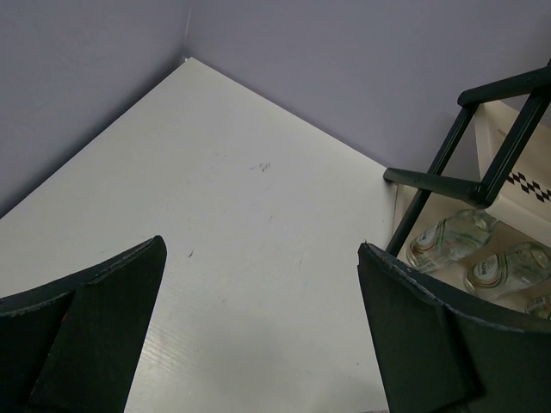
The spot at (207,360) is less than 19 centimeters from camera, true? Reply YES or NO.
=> NO.
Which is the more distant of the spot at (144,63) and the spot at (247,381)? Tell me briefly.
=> My answer is the spot at (144,63).
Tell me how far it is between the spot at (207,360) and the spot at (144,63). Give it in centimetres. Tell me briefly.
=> Estimated: 48.6 centimeters.
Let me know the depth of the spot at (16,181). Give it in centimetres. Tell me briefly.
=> Maybe 42.1 centimeters.
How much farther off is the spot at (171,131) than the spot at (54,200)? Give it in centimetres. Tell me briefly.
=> Around 13.1 centimeters, I think.
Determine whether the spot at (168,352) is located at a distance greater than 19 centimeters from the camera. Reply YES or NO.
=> YES.
